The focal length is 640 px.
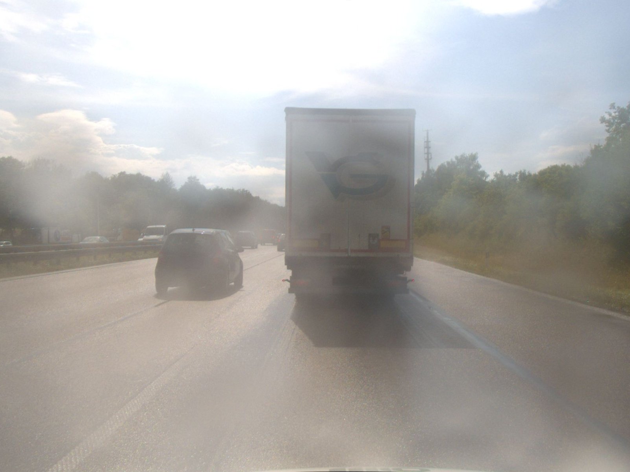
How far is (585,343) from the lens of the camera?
28.7 feet

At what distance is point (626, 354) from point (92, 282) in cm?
1510

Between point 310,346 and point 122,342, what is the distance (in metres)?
2.61

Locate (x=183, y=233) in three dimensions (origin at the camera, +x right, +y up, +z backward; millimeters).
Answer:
(-3108, 52, -15240)

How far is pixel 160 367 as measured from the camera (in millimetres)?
7192

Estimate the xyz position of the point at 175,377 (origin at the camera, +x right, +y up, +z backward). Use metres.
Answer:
(-1.45, -1.40, -6.68)

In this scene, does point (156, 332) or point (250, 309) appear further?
point (250, 309)

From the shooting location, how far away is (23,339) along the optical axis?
8.83 metres

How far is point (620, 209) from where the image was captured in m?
26.9

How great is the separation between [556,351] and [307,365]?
11.2ft

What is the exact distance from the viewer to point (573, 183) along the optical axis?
3863cm

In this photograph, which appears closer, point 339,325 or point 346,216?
point 339,325

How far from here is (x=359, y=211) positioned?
40.8 feet

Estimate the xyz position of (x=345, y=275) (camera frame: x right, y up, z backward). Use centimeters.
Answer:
(73, -91, -1516)

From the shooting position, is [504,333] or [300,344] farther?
[504,333]

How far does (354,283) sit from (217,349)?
4807 mm

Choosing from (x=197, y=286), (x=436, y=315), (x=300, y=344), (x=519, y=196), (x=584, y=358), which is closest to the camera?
(x=584, y=358)

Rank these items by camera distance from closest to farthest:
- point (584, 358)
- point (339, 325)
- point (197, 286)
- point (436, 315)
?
point (584, 358), point (339, 325), point (436, 315), point (197, 286)

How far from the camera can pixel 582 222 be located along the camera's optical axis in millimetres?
34535

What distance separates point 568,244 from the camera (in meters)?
35.0

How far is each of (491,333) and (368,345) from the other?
236 centimetres

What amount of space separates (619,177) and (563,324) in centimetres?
1926

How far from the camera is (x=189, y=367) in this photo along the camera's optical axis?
7419 millimetres
